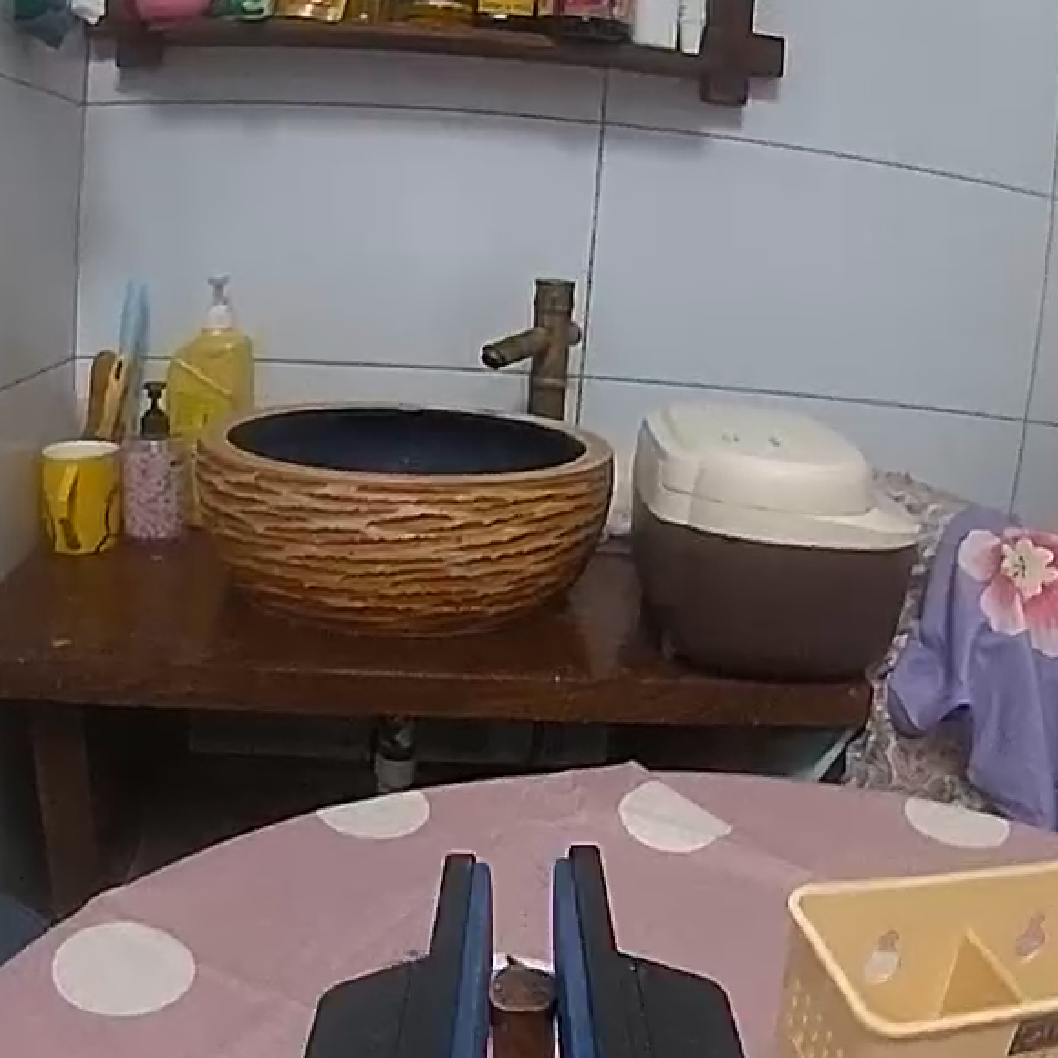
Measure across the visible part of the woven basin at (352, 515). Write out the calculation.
True size ≈ 34.1 cm
Edges: (203, 514), (602, 526)
Apparent size = sqrt((602 - 203)^2 + (526 - 514)^2) = 399 px
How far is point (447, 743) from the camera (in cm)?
113.5
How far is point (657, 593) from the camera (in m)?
0.915
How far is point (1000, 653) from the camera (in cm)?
89.1
